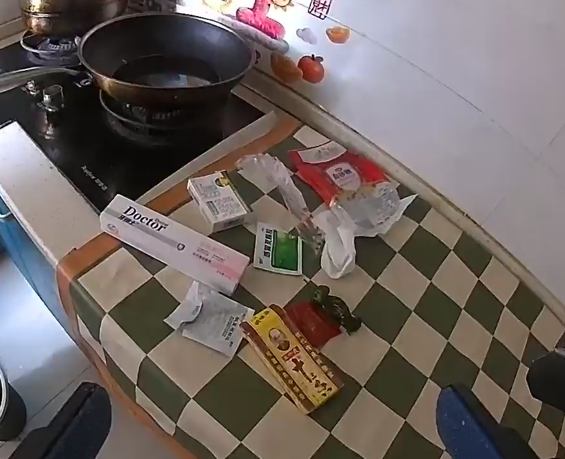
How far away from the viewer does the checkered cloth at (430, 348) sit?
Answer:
20.9 inches, roughly.
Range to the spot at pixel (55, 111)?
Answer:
Roughly 25.1 inches from the viewpoint.
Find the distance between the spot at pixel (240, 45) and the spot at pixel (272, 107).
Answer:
That's roughly 6.1 inches.
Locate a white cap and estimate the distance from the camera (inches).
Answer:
I can't see the white cap here.
